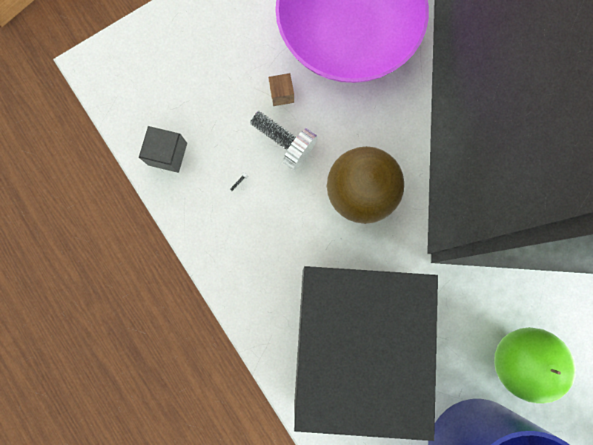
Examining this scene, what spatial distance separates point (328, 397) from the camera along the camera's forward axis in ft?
1.091

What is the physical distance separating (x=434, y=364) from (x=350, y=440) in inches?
4.96

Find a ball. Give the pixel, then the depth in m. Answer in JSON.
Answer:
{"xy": [365, 185], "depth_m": 0.373}

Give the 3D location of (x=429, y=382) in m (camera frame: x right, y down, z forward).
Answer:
(0.095, 0.114, 0.334)

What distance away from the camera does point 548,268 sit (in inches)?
15.89

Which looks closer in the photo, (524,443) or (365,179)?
(365,179)

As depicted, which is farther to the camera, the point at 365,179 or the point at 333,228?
the point at 333,228

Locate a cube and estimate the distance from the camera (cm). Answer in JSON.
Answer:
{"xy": [282, 89], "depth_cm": 43.1}

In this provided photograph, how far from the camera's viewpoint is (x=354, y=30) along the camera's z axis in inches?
18.01

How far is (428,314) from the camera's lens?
0.341 meters

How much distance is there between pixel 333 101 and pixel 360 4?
10.3 centimetres

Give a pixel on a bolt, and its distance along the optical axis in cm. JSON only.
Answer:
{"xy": [286, 139], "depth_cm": 42.1}

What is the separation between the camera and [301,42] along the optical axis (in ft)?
1.466

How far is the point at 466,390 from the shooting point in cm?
41.5

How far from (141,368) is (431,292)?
1.125 meters

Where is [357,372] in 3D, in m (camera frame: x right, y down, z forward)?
(0.044, 0.108, 0.335)

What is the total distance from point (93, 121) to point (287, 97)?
188 millimetres

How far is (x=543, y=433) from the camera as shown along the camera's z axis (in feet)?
1.053

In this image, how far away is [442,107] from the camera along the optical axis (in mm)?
415

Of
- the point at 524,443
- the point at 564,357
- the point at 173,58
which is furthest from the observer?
the point at 173,58

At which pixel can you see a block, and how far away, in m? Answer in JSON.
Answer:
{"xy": [163, 149], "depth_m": 0.413}
